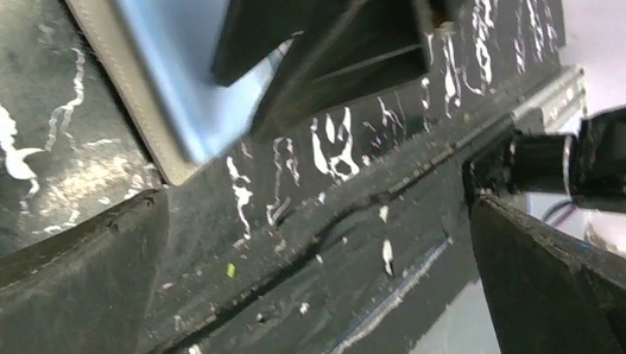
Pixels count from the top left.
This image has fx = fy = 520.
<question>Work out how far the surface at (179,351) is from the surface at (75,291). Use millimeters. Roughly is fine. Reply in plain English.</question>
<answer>Approximately 169 mm.</answer>
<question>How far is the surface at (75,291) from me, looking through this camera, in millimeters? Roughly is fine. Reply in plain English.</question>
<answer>Roughly 97 mm.</answer>
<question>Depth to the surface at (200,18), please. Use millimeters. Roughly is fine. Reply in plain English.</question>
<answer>Somewhere near 231 mm.</answer>
